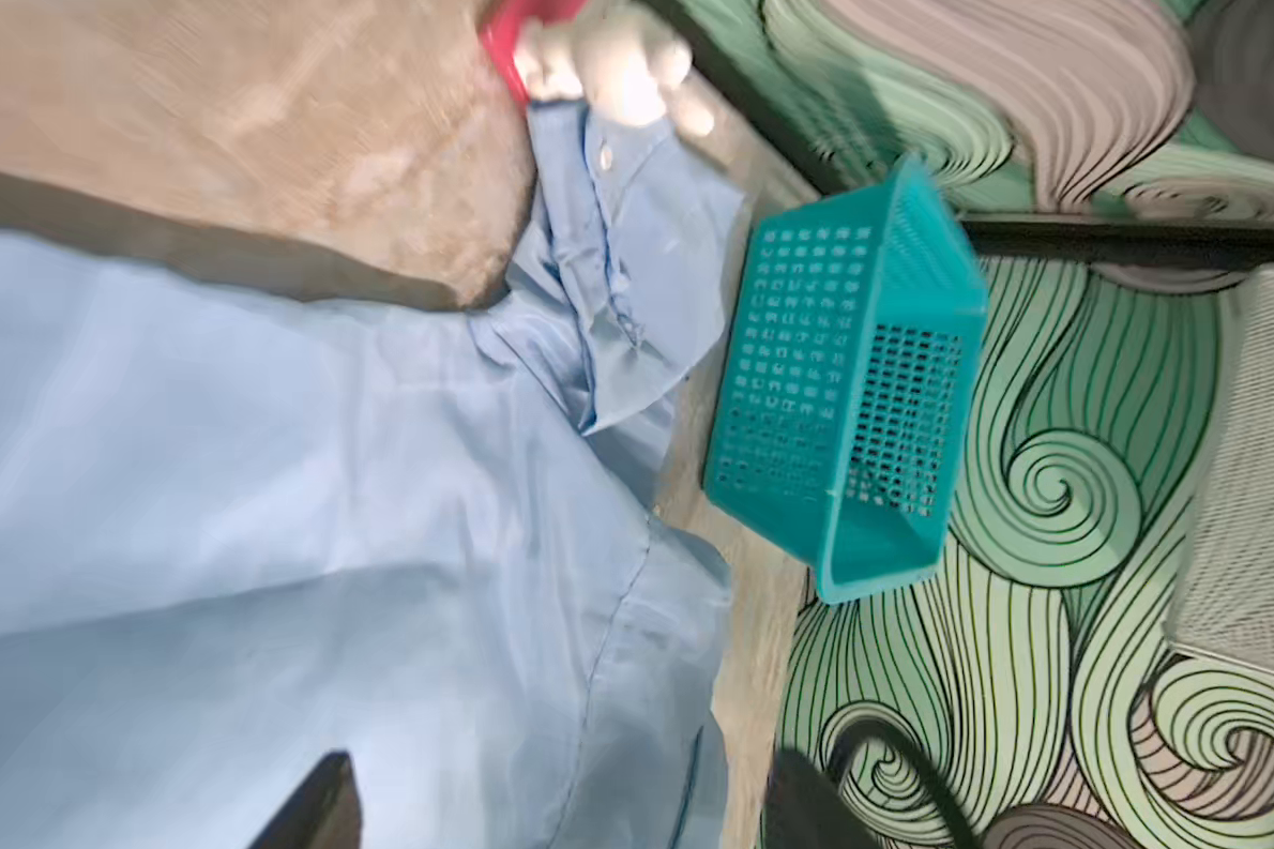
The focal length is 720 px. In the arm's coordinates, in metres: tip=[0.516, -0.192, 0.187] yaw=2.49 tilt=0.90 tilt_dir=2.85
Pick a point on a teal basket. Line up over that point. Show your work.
Teal basket: pixel (840, 395)
Where the gripper would land: (84, 480)
Gap right in the image ≈ 0.364 m
Gap up in the image ≈ -0.029 m, ignoring height (the point only appears above the landing spot because of the viewpoint)
Image right, in the arm's axes = (cos(yaw), sin(yaw)) = (cos(2.49), sin(2.49)) = (-0.795, 0.606)
Image up, in the arm's axes = (-sin(yaw), cos(yaw)) = (-0.606, -0.795)
Move = gap right × image right + gap up × image up = 0.364 × (-0.795, 0.606) + (-0.029) × (-0.606, -0.795) = (-0.272, 0.244) m
New position = tip + move = (0.516, -0.192) + (-0.272, 0.244) = (0.244, 0.052) m
Length of the move = √((-0.272)² + 0.244²) = 0.365 m
Lined up to begin with (within 0.02 m)? 0.365 ≥ 0.02, so no
